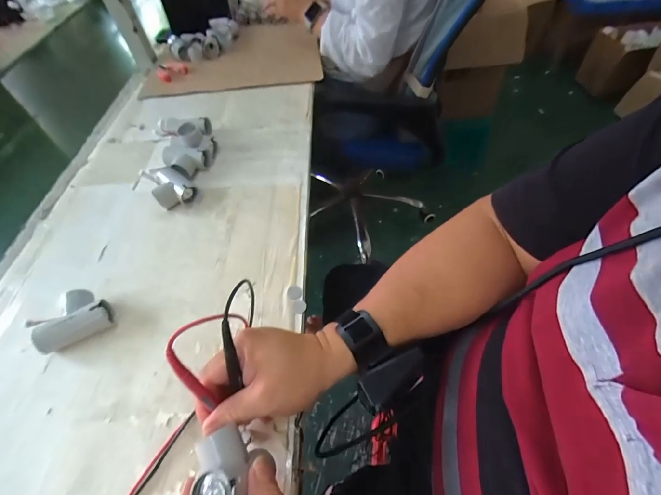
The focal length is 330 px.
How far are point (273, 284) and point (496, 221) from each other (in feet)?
0.877

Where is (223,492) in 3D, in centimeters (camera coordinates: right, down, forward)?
(-7.5, 17.0, 23.0)

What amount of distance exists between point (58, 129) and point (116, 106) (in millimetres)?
1018

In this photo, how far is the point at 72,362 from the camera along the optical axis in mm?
380

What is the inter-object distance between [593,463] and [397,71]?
90.5 cm

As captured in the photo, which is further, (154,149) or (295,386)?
(154,149)

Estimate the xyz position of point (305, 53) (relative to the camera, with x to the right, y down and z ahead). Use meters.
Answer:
(-0.068, -0.529, 0.901)

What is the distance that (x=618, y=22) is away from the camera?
1.885m

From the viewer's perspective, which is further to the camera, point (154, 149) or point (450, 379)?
point (154, 149)

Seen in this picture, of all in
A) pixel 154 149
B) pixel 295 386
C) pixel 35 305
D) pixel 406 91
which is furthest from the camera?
pixel 406 91

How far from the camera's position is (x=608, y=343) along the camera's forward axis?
0.630ft

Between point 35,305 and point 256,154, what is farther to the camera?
point 256,154

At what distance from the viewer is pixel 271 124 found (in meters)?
0.635

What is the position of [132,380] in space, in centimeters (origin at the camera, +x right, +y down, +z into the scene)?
(-21.9, 14.7, 36.6)

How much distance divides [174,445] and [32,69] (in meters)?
1.661

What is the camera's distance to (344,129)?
3.163 feet

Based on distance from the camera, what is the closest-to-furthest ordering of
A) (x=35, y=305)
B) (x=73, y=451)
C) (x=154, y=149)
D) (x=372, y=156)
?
(x=73, y=451), (x=35, y=305), (x=154, y=149), (x=372, y=156)

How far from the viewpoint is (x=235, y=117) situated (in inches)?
25.73

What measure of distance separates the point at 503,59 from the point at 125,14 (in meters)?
1.266

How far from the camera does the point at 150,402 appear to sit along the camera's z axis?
13.75 inches

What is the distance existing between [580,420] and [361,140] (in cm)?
88.6

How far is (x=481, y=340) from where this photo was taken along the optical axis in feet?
1.057

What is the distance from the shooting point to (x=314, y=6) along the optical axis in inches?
30.98
